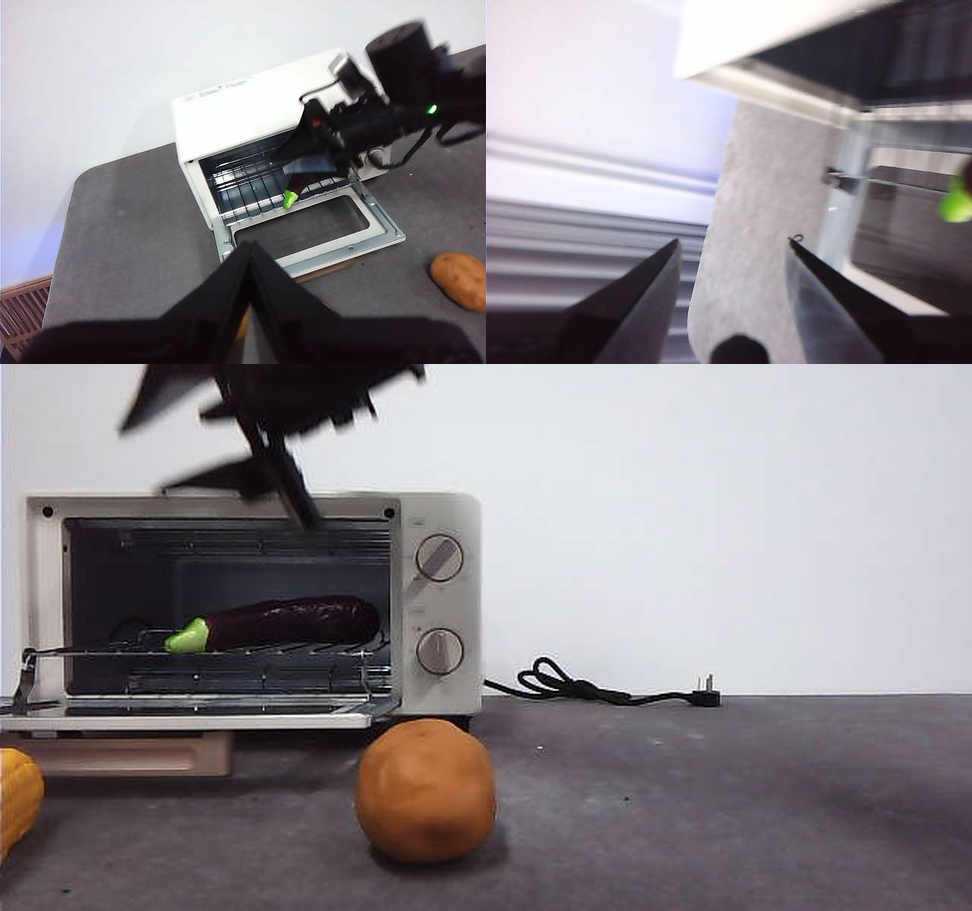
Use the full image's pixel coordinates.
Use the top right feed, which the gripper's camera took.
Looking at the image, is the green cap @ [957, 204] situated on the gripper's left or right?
Right
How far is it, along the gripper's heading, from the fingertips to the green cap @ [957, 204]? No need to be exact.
3 centimeters
